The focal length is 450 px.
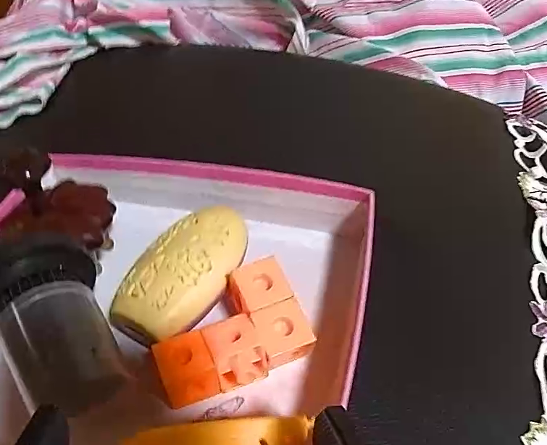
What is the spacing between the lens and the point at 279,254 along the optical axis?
215 mm

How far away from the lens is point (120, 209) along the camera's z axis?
23.7 cm

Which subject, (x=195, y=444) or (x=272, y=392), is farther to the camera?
(x=272, y=392)

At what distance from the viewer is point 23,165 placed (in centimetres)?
17.3

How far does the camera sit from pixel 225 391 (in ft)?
0.523

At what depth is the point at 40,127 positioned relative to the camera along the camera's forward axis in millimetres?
320

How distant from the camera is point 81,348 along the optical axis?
0.138 metres

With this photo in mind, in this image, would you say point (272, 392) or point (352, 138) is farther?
point (352, 138)

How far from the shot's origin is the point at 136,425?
154 millimetres

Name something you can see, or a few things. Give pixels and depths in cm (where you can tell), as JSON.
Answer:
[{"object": "dark jar", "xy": [56, 338], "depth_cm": 13.8}, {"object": "brown hook", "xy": [56, 208], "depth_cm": 19.2}, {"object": "pink-rimmed white tray", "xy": [353, 295]}]

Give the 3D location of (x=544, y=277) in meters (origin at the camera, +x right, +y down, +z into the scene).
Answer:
(0.151, 0.023, 0.212)

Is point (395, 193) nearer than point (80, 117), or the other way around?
point (395, 193)

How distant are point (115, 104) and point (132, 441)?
28.2 centimetres

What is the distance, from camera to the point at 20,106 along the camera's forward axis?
1.114ft

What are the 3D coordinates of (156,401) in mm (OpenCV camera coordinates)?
(-45, 71, 161)

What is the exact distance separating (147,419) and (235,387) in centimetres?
3.7

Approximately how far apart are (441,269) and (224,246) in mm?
111

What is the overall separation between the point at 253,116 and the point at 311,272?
0.480ft
